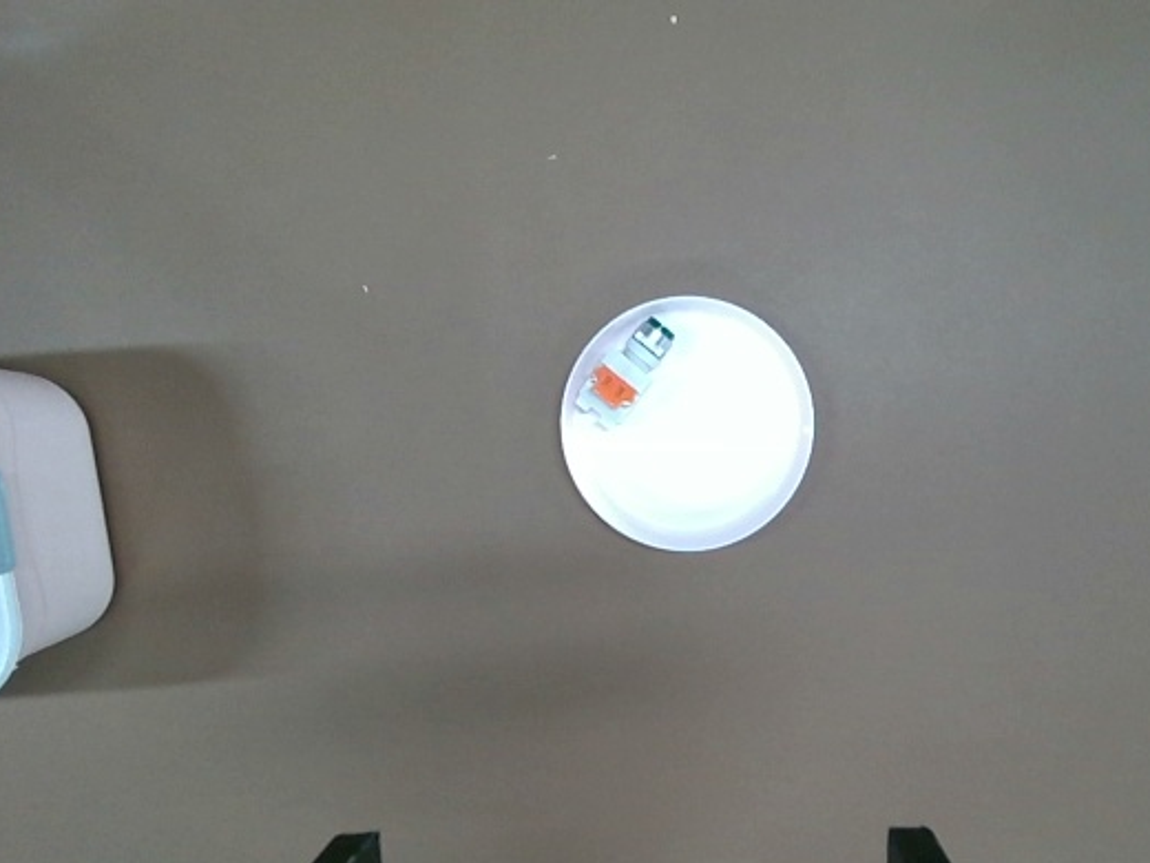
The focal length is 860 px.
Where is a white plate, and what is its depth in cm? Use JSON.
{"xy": [704, 459], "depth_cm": 64.0}
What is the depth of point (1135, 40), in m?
0.61
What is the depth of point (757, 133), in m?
0.61
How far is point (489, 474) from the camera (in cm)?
64.6
